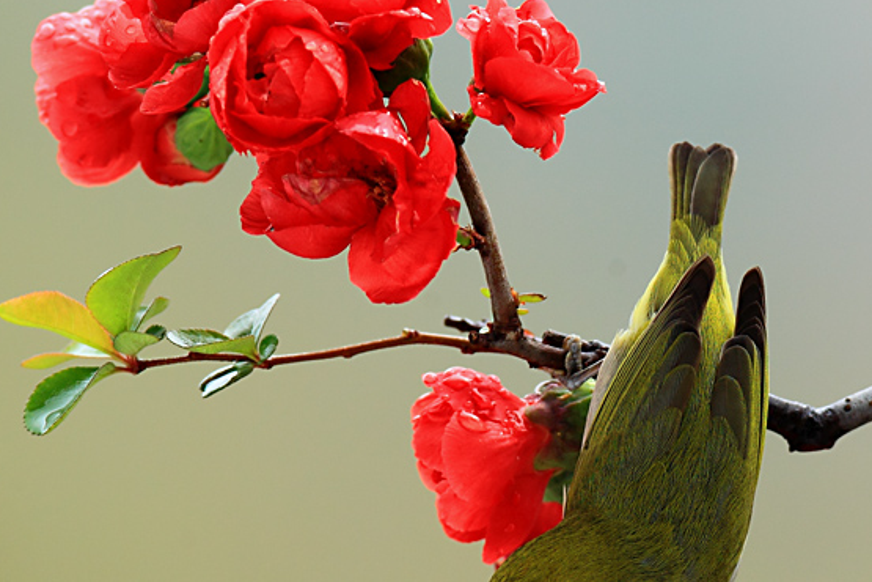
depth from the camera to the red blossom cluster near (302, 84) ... 7.9 in
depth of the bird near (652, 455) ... 9.9 in
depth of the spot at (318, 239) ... 8.6 in
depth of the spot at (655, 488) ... 9.8 in
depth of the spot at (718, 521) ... 9.8 in
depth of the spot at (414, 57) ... 8.6 in
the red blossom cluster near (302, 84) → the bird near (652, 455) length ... 3.8 in
